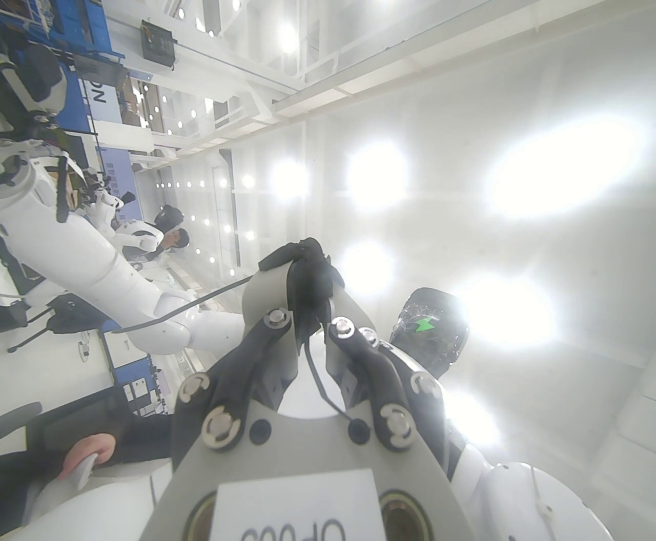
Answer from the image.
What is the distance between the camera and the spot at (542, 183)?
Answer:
Roughly 3.31 metres.
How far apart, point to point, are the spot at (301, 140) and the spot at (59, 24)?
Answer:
It comes to 4.05 metres.
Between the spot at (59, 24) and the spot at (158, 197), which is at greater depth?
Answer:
the spot at (158, 197)
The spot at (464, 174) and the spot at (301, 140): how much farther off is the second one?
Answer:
Roughly 1.57 metres farther from the camera.
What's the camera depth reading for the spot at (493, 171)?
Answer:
The spot at (493, 171) sits about 3.56 metres away.
